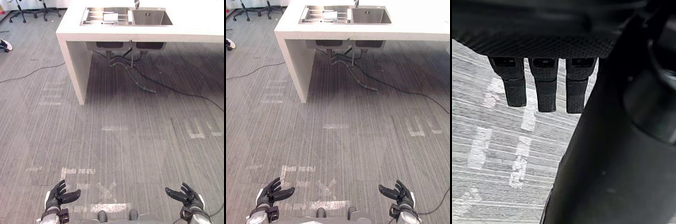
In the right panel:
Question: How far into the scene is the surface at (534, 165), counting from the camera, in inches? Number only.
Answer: 27.1

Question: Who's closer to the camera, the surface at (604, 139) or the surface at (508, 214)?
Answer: surface at (604, 139)

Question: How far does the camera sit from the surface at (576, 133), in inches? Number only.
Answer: 2.5

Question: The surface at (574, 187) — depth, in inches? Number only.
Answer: 2.4

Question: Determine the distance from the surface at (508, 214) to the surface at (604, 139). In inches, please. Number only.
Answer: 25.8

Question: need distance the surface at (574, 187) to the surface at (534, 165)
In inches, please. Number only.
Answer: 25.5

